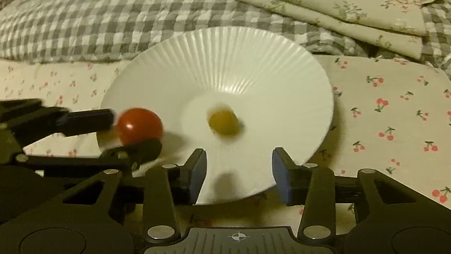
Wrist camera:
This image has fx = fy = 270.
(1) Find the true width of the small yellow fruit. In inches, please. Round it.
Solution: 1 inch
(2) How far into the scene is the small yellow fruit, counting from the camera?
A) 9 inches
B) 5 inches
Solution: A)
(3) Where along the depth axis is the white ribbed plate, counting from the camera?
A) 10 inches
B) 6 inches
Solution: A)
